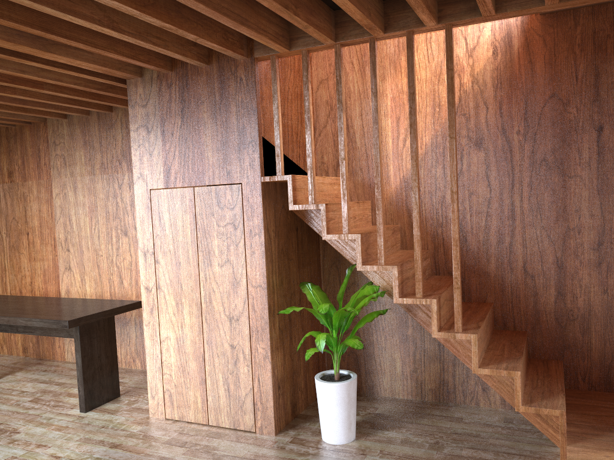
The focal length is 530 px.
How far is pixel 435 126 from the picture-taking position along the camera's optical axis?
355 cm

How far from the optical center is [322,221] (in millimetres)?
3034

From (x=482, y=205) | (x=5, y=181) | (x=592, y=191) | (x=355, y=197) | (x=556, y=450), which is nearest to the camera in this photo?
(x=556, y=450)

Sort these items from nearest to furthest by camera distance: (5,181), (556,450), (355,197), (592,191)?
1. (556,450)
2. (592,191)
3. (355,197)
4. (5,181)

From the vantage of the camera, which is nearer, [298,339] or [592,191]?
[592,191]

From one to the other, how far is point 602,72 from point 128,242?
384cm

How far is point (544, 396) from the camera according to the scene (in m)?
2.78

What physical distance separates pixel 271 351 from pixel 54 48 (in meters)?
2.10

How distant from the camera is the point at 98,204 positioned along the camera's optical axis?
4.82 m

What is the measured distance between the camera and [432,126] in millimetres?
3558

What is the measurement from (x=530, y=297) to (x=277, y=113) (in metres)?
1.96

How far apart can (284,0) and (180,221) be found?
5.31 ft

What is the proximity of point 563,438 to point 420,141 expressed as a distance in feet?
6.47

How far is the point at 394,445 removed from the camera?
3.07 meters

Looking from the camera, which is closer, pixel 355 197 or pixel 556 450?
pixel 556 450

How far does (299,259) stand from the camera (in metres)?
3.63

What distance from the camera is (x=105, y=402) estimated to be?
396 cm

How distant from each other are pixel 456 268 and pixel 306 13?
58.5 inches

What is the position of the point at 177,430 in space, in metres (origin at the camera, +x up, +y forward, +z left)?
(-1.27, 3.42, 0.89)

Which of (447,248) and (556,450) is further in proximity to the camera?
(447,248)

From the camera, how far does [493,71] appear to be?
3.38 metres

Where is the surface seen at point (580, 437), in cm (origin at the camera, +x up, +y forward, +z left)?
(-103, 268, -134)

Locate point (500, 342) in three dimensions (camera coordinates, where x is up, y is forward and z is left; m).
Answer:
(-0.66, 3.18, -1.11)
